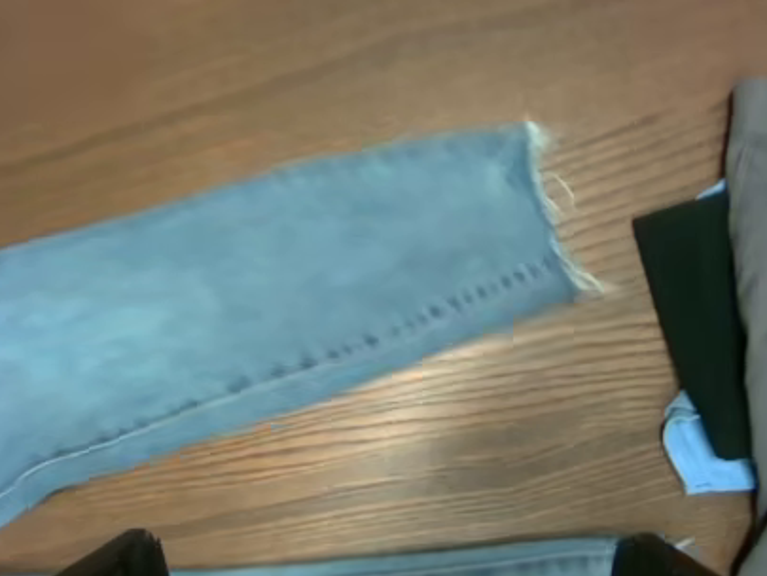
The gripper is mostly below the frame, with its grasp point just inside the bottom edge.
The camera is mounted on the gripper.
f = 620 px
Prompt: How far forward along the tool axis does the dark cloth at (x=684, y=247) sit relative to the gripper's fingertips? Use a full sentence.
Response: Projected onto the approach axis, the distance from the fingertips to the dark cloth at (x=684, y=247) comes to 29.4 cm.

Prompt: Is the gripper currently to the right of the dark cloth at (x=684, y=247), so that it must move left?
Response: No.

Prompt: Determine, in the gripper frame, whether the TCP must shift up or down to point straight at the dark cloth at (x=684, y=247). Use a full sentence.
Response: In the gripper frame, the vertical direction toward the dark cloth at (x=684, y=247) is down.

